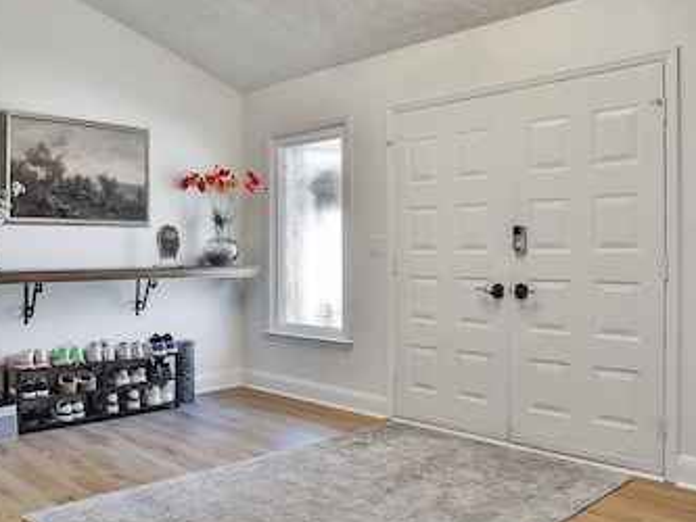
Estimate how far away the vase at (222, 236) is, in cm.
506.2
